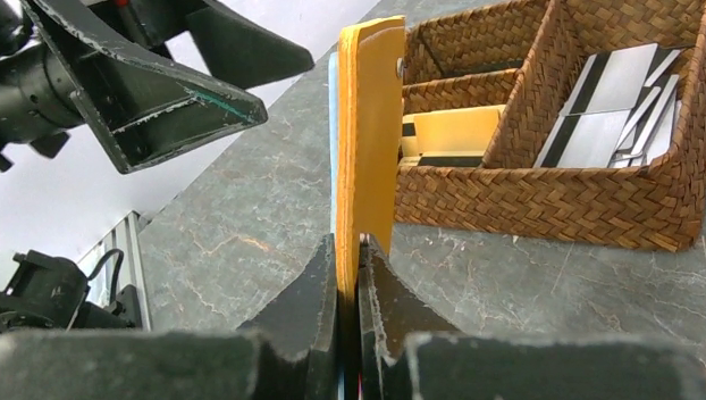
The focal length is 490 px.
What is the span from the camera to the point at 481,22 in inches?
17.73

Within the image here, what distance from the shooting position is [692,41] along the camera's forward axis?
0.37 m

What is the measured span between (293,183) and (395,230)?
7.64 inches

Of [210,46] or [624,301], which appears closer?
[624,301]

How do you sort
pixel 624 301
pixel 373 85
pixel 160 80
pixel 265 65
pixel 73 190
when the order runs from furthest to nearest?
1. pixel 73 190
2. pixel 265 65
3. pixel 624 301
4. pixel 160 80
5. pixel 373 85

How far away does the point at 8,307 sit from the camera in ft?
1.52

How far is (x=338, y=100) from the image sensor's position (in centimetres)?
9.8

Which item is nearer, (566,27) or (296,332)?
(296,332)

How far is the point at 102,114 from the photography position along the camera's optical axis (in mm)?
247

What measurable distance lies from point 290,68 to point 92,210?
0.63m

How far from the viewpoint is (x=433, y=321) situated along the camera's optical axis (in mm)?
84

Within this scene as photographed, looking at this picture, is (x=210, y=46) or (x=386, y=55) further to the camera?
(x=210, y=46)

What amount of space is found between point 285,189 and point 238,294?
0.469 feet

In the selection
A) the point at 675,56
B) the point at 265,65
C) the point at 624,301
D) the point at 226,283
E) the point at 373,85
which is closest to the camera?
the point at 373,85

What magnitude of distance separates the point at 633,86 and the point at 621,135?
0.05m

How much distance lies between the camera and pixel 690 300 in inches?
10.80

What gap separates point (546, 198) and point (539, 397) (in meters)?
0.29

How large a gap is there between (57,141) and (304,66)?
0.19 meters

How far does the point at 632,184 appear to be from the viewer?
26.3 centimetres

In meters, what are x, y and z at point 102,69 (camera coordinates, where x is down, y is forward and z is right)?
(-0.066, 0.247, -0.127)

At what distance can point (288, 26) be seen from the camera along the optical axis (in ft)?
2.69

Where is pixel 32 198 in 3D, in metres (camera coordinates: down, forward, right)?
(-0.003, 0.760, -0.499)

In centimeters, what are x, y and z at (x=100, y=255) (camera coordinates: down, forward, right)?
(8.8, 78.9, -40.6)
